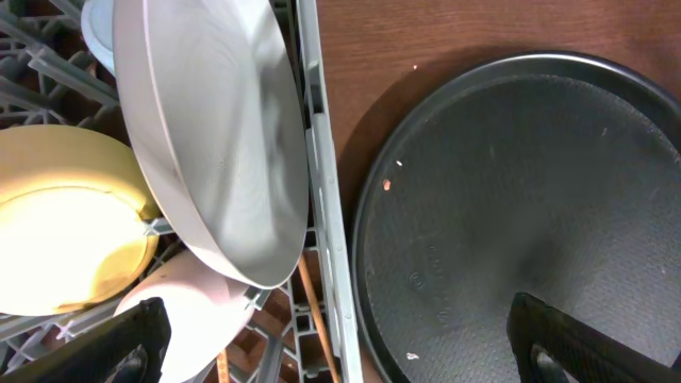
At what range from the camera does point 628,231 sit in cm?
32.1

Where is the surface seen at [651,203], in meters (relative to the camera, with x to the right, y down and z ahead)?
(0.294, 0.011, 0.324)

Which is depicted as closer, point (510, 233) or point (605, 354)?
point (605, 354)

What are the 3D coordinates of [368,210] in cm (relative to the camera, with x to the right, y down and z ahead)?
(2.3, 1.5, 29.9)

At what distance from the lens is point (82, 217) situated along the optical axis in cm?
19.4

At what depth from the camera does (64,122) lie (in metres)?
0.27

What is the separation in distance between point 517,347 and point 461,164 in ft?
0.78

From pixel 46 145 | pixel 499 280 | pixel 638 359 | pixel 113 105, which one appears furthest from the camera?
pixel 499 280

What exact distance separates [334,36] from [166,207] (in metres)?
0.25

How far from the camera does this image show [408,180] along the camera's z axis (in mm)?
306

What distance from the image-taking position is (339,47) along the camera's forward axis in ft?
1.02

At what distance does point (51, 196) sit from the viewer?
7.13 inches

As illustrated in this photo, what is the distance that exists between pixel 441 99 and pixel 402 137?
0.05 metres

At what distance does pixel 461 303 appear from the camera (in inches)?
11.99

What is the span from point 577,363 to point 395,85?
0.28 meters

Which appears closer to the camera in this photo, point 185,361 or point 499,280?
point 185,361

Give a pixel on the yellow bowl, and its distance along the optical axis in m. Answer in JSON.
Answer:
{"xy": [64, 234], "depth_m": 0.192}

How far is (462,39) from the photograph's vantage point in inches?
12.66

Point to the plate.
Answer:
[202,138]
